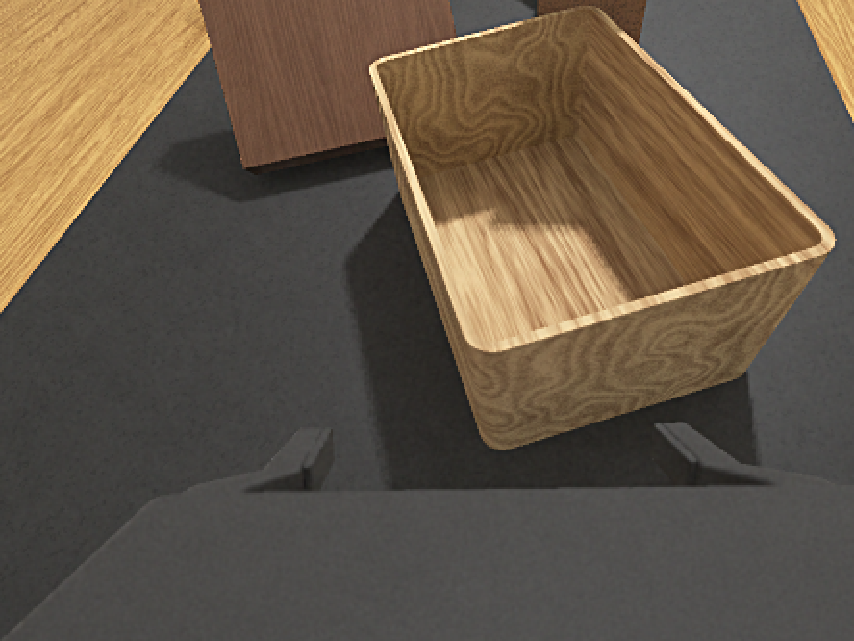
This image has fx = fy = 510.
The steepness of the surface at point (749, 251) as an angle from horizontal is 90 degrees.
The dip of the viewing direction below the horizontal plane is 54 degrees.
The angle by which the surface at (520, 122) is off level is 90 degrees.
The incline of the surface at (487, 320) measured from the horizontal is 0 degrees.
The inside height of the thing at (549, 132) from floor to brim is 8.4 cm.
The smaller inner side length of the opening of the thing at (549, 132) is 12.7 cm.
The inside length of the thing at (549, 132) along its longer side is 19.7 cm.
